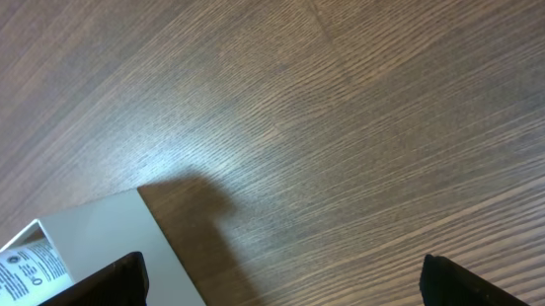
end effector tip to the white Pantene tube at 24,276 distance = 26 cm
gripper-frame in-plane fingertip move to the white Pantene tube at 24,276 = 20 cm to the left / 12 cm down
